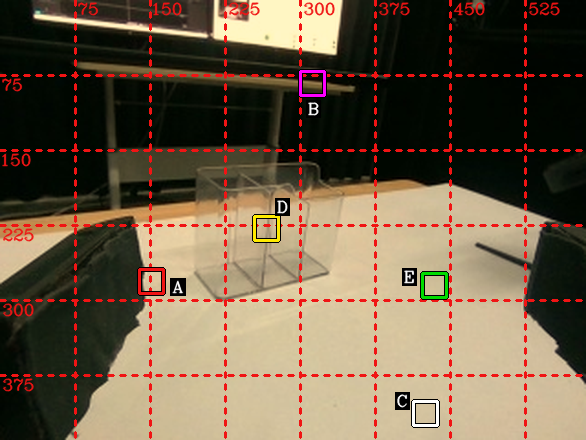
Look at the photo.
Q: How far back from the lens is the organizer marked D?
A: about 13.4 in
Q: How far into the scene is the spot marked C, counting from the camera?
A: about 10.1 in
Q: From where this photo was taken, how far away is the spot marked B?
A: about 58.1 in
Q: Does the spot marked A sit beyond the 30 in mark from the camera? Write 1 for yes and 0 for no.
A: 0
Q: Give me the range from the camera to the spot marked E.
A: about 16.2 in
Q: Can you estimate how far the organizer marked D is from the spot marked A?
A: about 4.6 in
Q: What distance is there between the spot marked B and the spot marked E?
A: about 47.6 in
